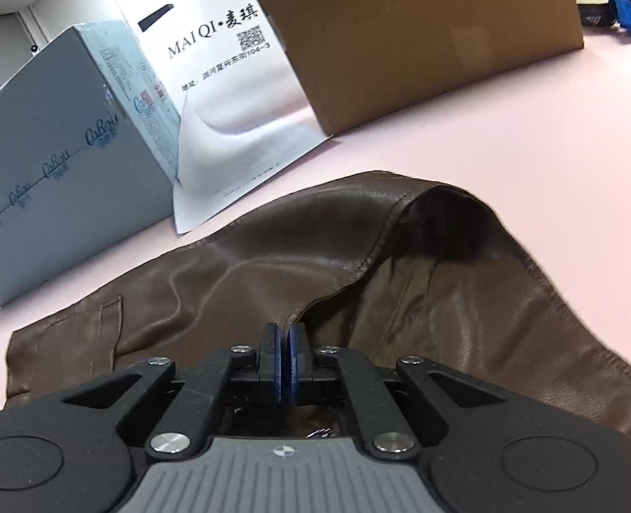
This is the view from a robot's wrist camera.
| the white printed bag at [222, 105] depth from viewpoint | 615 mm |
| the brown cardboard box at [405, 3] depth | 360 mm |
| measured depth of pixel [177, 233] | 431 mm |
